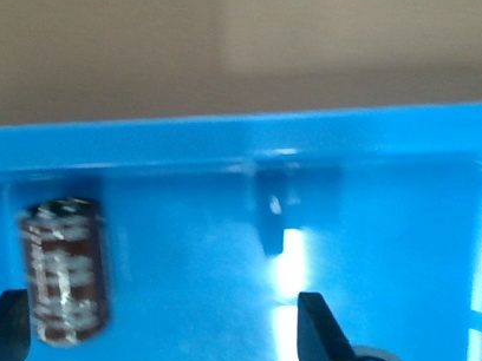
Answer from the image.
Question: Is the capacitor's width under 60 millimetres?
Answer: Yes.

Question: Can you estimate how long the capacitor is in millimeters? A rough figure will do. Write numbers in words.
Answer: Fifty-three millimetres.

